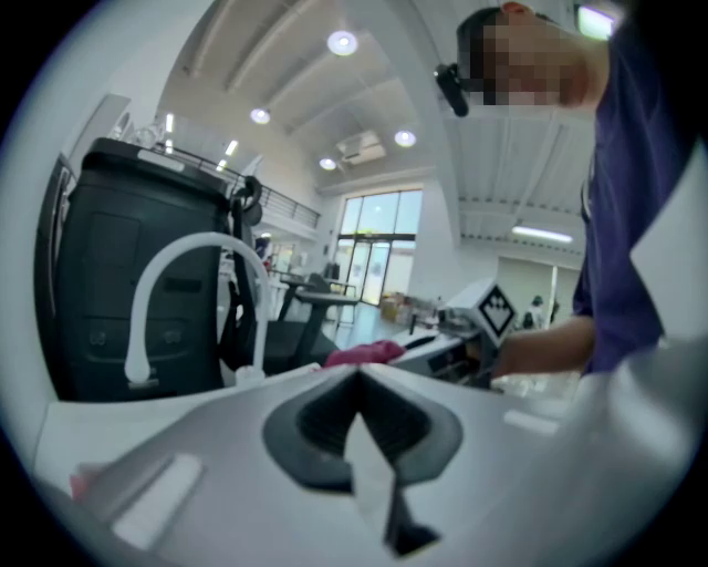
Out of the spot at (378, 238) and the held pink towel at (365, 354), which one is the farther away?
spot at (378, 238)
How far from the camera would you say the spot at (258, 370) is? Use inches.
10.6
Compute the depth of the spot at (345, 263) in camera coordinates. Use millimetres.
6178
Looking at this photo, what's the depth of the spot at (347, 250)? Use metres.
6.187
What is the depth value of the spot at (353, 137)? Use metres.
4.010
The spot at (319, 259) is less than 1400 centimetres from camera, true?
Yes.
